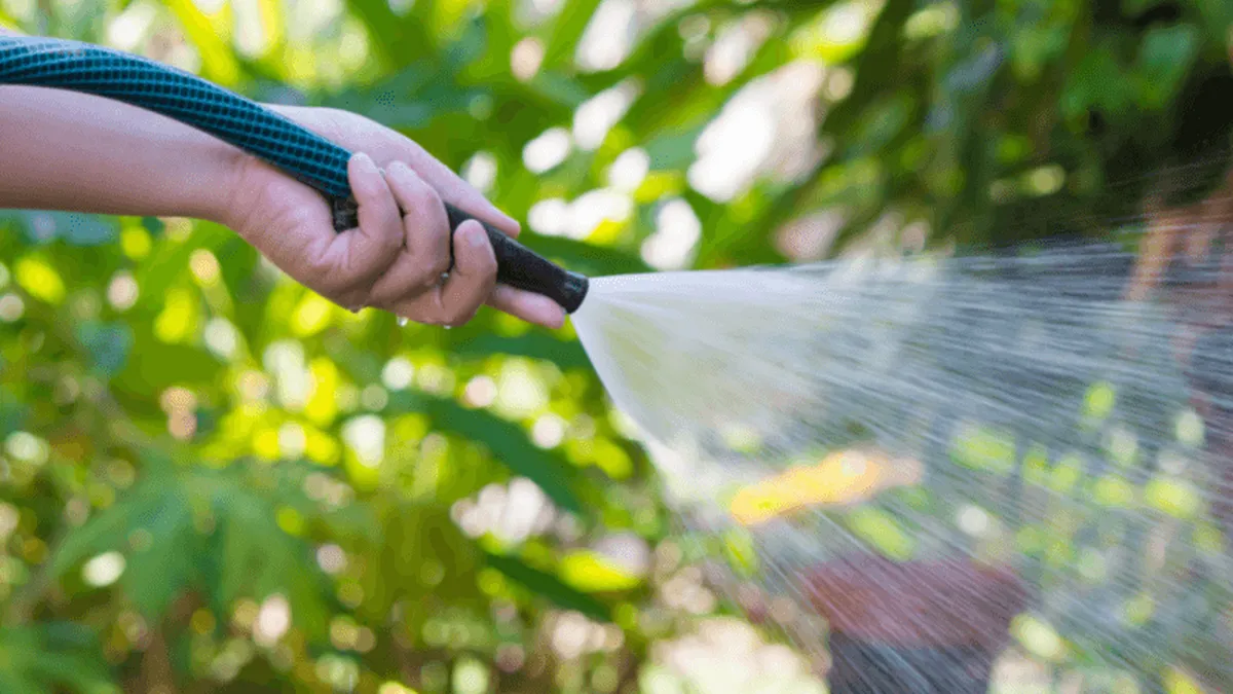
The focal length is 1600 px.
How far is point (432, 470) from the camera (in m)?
1.432
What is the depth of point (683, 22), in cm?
148.1
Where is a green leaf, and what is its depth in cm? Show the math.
Location: (510, 448)
Edge pixels: (432, 399), (582, 508)
Size in the image = √((582 − 432)² + (508 − 399)²) = 185 px
Actual size ≈ 14.5 cm
Distance = focal length × actual size / size in the image = 1600 × 14.5 / 185 = 125.4 cm
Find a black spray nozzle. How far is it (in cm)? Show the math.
Location: (507, 259)
Edge pixels: (334, 201), (586, 289)
Size in the image = √((586 − 334)² + (289 − 201)²) = 267 px
Actual size ≈ 13.2 cm
Distance = focal length × actual size / size in the image = 1600 × 13.2 / 267 = 79.1 cm
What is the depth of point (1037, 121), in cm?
134.3
